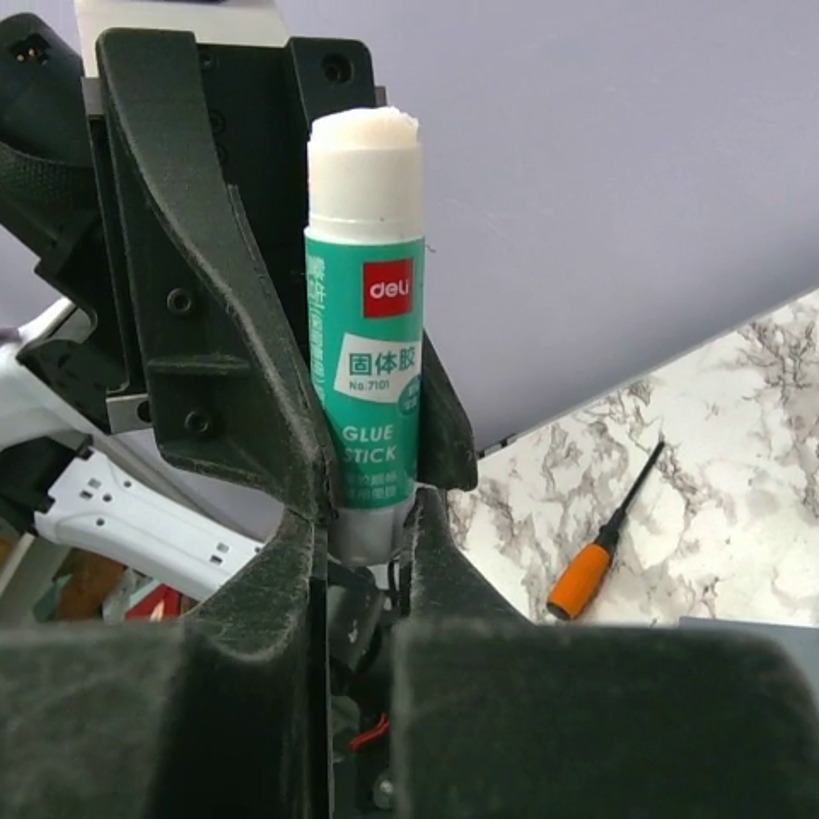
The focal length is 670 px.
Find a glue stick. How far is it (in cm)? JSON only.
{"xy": [365, 226], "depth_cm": 10.1}
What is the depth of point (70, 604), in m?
2.271
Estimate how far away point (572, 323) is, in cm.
69.1
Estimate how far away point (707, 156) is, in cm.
58.9
